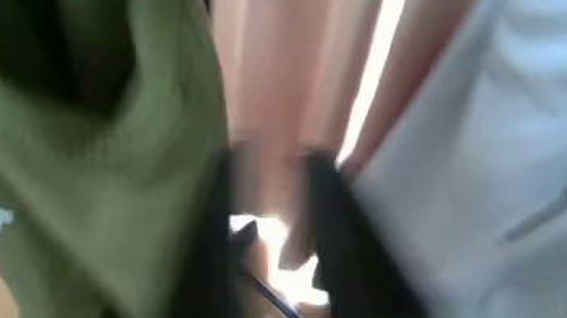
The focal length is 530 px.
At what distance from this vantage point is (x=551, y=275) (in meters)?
0.325

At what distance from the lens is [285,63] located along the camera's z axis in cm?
79.1

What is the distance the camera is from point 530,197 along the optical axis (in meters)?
0.348

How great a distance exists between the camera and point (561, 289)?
319 millimetres

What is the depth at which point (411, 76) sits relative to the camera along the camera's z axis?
0.637 meters

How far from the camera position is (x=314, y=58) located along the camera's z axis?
0.729 metres

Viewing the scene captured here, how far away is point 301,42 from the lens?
736 mm

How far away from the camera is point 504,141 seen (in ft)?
1.234

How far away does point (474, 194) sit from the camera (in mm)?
416
